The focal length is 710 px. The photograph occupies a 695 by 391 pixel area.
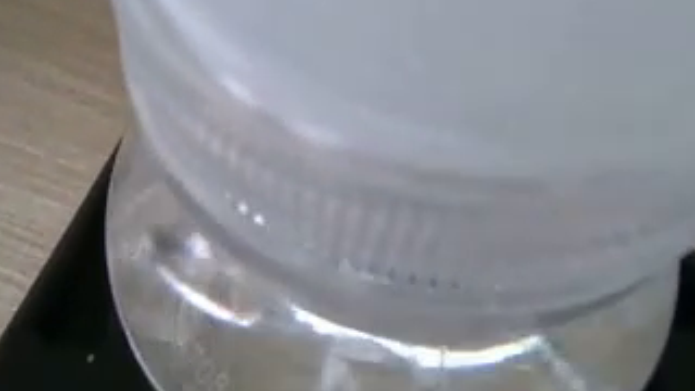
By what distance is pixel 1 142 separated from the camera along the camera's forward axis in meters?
0.26

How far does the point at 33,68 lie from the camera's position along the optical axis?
268 millimetres

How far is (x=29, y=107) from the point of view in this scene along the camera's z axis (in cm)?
26.2

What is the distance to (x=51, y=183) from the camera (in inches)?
9.90

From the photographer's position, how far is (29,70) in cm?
26.7

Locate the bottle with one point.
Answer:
(483, 55)

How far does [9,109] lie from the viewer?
261 millimetres
